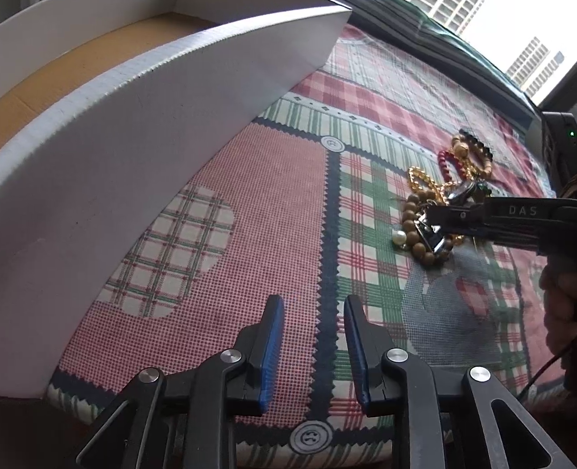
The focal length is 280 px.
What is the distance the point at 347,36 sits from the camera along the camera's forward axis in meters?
0.47

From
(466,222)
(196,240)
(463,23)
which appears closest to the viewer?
(196,240)

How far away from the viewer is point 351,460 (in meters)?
0.12

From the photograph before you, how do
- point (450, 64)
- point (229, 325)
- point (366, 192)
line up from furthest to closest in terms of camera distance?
point (450, 64) → point (366, 192) → point (229, 325)

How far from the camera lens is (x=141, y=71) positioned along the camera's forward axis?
0.250 ft

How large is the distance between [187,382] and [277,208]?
0.441ft

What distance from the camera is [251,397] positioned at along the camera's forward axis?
0.07 metres

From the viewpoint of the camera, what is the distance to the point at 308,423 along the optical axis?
4.74 inches

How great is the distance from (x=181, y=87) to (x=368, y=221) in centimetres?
16.2

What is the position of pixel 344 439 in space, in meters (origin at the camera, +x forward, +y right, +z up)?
(0.120, 0.029, -0.115)

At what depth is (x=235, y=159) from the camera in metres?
0.20

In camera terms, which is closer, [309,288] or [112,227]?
[112,227]

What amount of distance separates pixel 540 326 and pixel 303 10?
430mm

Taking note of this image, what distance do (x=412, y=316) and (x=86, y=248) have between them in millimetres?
195

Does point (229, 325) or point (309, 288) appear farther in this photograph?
point (309, 288)

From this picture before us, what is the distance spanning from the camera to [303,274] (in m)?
0.17

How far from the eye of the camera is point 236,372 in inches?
2.91

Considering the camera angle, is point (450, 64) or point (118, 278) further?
point (450, 64)

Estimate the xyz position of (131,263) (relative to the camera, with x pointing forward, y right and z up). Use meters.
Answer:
(0.139, -0.090, -0.016)

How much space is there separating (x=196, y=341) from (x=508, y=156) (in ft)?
2.16

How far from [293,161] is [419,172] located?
0.481 feet

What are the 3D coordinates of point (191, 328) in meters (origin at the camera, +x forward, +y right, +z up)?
(0.132, -0.051, -0.048)

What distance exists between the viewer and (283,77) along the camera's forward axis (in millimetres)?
231
